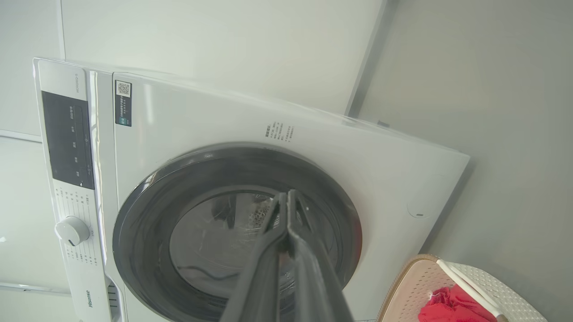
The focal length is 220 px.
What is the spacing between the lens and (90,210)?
368mm

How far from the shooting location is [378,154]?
0.387m

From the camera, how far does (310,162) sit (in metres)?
0.362

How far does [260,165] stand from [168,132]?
148 millimetres

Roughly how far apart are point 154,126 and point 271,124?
0.176 m

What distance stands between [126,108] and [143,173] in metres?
0.101

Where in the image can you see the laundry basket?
(416,286)

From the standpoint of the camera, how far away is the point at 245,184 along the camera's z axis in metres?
0.371

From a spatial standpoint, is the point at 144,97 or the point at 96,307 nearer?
the point at 144,97

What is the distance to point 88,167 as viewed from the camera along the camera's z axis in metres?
0.341

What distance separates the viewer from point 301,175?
0.363m

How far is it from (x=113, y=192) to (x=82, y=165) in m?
0.062

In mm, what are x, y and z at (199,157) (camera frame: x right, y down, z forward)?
(-128, -31, 327)

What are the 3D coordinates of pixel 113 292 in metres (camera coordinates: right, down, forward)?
(-0.358, 0.238, 0.444)

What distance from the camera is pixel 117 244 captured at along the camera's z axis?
0.356m

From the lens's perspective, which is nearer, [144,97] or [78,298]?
[144,97]

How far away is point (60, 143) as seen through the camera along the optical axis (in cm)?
32.5
